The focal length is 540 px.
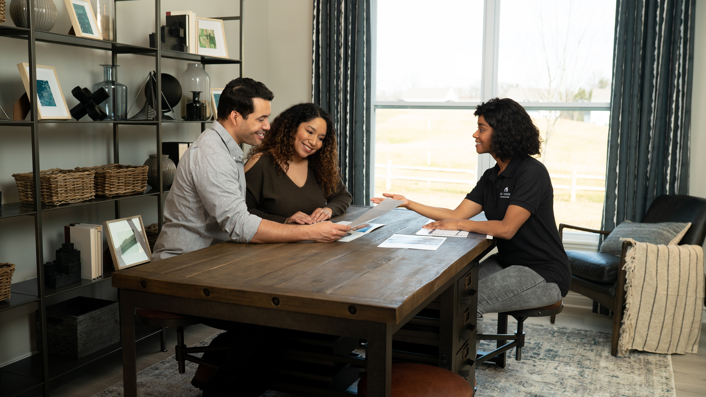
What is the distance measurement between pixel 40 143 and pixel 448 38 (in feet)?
10.0

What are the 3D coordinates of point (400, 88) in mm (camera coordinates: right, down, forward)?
(405, -935, 4559)

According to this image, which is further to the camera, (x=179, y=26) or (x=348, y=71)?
(x=348, y=71)

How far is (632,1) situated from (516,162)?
2029mm

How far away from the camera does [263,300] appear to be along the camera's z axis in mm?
1438

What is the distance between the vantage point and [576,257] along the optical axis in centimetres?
342

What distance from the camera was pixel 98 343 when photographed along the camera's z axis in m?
2.75

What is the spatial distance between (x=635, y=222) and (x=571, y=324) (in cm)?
84

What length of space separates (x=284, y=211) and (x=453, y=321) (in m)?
1.02

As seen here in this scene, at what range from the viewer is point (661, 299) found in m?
3.01

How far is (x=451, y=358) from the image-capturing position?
2.06 m

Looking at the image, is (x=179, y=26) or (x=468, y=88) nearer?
(x=179, y=26)

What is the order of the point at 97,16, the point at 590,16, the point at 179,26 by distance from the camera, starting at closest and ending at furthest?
1. the point at 97,16
2. the point at 179,26
3. the point at 590,16

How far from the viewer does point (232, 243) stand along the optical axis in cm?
209

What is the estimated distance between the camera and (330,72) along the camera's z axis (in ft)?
14.9

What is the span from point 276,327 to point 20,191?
1.72m

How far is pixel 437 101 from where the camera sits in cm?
445

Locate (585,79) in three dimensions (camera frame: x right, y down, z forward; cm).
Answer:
(174, -89, 402)

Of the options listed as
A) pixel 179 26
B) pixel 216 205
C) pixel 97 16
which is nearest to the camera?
pixel 216 205

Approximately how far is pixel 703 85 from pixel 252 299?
3.59 metres

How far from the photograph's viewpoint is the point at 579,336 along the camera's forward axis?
132 inches

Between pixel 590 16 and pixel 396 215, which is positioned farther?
pixel 590 16

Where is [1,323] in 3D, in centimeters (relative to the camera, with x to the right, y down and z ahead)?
(-175, 62, 268)
